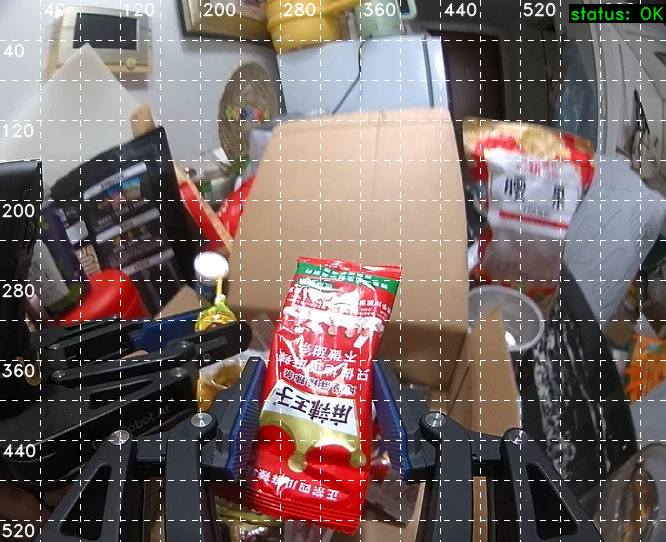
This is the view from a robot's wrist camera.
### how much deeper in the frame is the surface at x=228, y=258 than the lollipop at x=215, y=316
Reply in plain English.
Depth-wise, the surface at x=228, y=258 exceeds the lollipop at x=215, y=316 by 148 millimetres.

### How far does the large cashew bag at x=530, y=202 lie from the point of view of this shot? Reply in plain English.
The distance between the lens and the large cashew bag at x=530, y=202 is 255 millimetres.

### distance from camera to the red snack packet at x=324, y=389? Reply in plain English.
From the viewpoint of this photo, the red snack packet at x=324, y=389 is 109 millimetres away.

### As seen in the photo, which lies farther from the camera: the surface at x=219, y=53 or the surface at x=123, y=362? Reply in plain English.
Of the pair the surface at x=219, y=53 and the surface at x=123, y=362, the one farther out is the surface at x=219, y=53.

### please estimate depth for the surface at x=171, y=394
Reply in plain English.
Measured from the camera, the surface at x=171, y=394 is 79 millimetres away.

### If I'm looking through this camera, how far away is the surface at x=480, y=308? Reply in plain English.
The surface at x=480, y=308 has a depth from the camera of 300 millimetres.

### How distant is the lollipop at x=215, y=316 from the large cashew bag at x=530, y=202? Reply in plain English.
The segment joining the large cashew bag at x=530, y=202 and the lollipop at x=215, y=316 has a length of 318 millimetres.

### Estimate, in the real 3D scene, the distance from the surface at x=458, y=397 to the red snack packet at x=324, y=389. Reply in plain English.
Taking depth into account, the surface at x=458, y=397 and the red snack packet at x=324, y=389 are 150 millimetres apart.

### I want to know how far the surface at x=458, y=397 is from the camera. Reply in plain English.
The surface at x=458, y=397 is at a depth of 201 millimetres.

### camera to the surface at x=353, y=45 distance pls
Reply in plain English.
The camera's distance to the surface at x=353, y=45 comes out to 657 millimetres.

